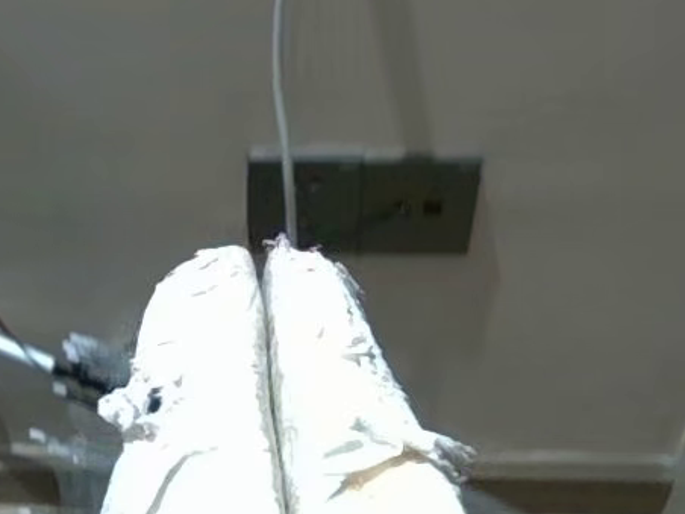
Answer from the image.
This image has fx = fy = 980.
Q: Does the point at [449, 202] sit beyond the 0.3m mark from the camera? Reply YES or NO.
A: YES
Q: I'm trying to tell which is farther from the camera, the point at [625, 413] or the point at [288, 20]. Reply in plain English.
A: My answer is the point at [625, 413].
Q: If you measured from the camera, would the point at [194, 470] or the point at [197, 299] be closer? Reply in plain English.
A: the point at [194, 470]
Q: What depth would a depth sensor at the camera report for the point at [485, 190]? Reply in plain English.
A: Depth: 0.764m.
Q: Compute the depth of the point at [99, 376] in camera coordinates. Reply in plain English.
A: It's roughly 0.827m from the lens.
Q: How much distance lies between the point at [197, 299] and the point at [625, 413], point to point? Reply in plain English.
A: Around 0.870m.
